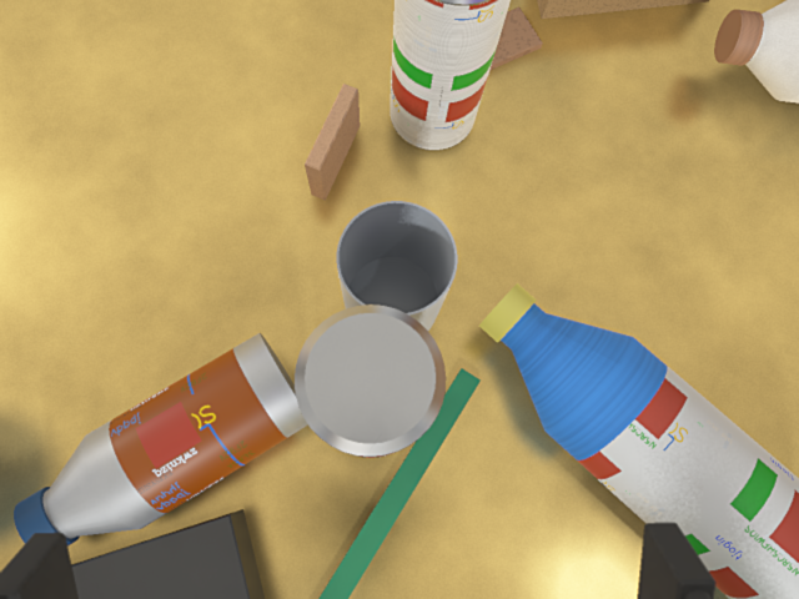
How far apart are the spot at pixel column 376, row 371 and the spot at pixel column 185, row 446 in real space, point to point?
0.12 meters.
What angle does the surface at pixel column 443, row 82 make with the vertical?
0°.
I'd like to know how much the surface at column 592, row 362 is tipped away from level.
26°.
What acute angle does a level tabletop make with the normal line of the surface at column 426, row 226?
0°.
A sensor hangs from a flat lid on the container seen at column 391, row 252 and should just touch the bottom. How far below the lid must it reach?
0.08 meters.
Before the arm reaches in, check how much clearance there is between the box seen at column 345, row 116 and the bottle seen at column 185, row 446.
0.09 meters.
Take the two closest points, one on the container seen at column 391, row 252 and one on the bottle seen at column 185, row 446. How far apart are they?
0.04 meters.
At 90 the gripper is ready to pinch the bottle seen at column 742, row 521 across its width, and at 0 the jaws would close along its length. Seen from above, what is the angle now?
44°.
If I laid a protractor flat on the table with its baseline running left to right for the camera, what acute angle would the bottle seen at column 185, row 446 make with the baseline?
32°.
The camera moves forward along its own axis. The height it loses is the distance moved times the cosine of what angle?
15°.
